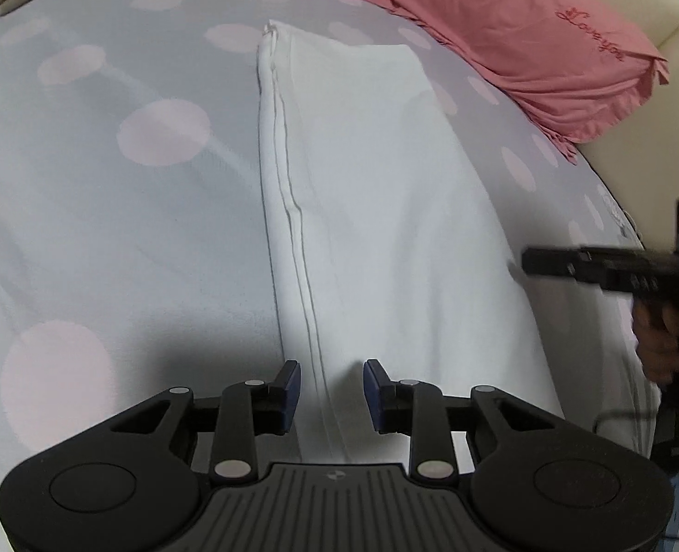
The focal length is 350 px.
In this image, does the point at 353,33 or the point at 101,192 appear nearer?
the point at 101,192

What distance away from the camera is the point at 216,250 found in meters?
0.20

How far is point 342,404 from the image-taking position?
0.550 feet

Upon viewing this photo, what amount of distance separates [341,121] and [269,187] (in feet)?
0.33

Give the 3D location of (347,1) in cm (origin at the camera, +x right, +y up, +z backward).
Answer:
(1.8, 48.5, -46.1)

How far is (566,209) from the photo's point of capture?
16.56 inches

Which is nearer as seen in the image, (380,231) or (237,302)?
(237,302)

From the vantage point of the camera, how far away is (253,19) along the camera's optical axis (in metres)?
0.33

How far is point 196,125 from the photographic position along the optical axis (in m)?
0.23

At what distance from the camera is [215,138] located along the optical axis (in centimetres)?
23.0

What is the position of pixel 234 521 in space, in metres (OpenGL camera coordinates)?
(-0.017, -0.041, -0.044)

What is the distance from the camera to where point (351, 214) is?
22.2 centimetres

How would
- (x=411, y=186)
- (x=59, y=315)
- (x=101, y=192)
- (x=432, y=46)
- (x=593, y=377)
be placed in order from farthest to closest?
(x=432, y=46) → (x=593, y=377) → (x=411, y=186) → (x=101, y=192) → (x=59, y=315)

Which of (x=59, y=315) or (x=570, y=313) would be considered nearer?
(x=59, y=315)

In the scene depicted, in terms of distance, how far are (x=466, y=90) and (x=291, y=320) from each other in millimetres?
461

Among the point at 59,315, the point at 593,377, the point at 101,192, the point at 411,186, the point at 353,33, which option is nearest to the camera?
the point at 59,315

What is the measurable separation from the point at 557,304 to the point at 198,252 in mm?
349

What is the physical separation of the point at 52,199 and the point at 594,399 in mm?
529

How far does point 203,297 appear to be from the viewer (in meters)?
0.18

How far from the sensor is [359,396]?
0.17 m

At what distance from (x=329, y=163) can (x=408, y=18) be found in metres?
0.50

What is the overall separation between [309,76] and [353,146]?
97 millimetres

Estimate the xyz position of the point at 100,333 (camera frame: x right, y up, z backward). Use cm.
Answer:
(-12.7, -3.0, -14.8)
